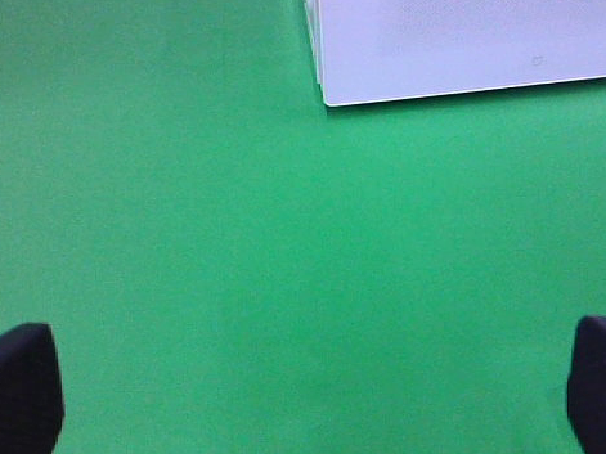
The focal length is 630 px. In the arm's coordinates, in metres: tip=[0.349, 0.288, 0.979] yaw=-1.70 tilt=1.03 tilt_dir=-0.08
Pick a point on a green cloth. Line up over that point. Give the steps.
Green cloth: at (313, 306)
Going straight down, the gripper lands: below the picture
Error right in the picture ~ -0.019 m
Error up in the picture ~ 0.159 m
Picture right, in the arm's axes = (cos(yaw), sin(yaw)) = (cos(-1.70), sin(-1.70)) = (-0.129, -0.992)
Picture up, in the arm's axes = (-sin(yaw), cos(yaw)) = (0.992, -0.129)
Move = error right * picture right + error up * picture up = -0.019 * (-0.129, -0.992) + 0.159 * (0.992, -0.129) = (0.160, -0.002) m
Target = tip + move = (0.349, 0.288) + (0.160, -0.002) = (0.509, 0.286) m
Length of the move = sqrt(0.160**2 + (-0.002)**2) = 0.160 m
Lined up before moving (within 0.02 m)? 0.160 >= 0.02, so no
